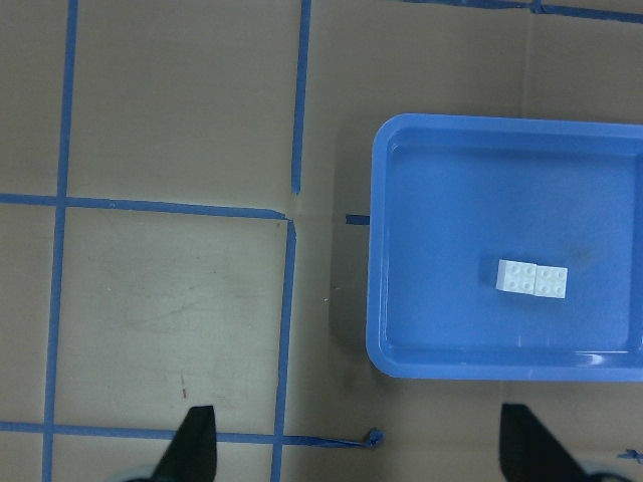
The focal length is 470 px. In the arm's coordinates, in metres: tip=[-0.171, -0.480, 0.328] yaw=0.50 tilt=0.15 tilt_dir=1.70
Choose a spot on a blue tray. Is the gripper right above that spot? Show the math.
Blue tray: pixel (472, 191)
Going straight down, the gripper lands at: (321, 303)
Gap right in the image ≈ 0.165 m
Gap up in the image ≈ 0.119 m
Image right, in the arm's axes = (cos(yaw), sin(yaw)) = (cos(0.50), sin(0.50)) = (0.878, 0.479)
Image up, in the arm's axes = (-sin(yaw), cos(yaw)) = (-0.479, 0.878)
Move = gap right × image right + gap up × image up = 0.165 × (0.878, 0.479) + 0.119 × (-0.479, 0.878) = (0.088, 0.184) m
New position = tip + move = (-0.171, -0.480) + (0.088, 0.184) = (-0.083, -0.296) m
Length of the move = √(0.088² + 0.184²) = 0.204 m
Lined up (within 0.02 m)? 0.204 ≥ 0.02, so no
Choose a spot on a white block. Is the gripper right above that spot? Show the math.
White block: pixel (516, 276)
Going straight down, the gripper lands at: (321, 303)
Gap right in the image ≈ 0.205 m
Gap up in the image ≈ 0.026 m
Image right, in the arm's axes = (cos(yaw), sin(yaw)) = (cos(0.50), sin(0.50)) = (0.878, 0.479)
Image up, in the arm's axes = (-sin(yaw), cos(yaw)) = (-0.479, 0.878)
Move = gap right × image right + gap up × image up = 0.205 × (0.878, 0.479) + 0.026 × (-0.479, 0.878) = (0.168, 0.121) m
New position = tip + move = (-0.171, -0.480) + (0.168, 0.121) = (-0.003, -0.359) m
Length of the move = √(0.168² + 0.121²) = 0.207 m
Lined up (within 0.02 m)? 0.207 ≥ 0.02, so no
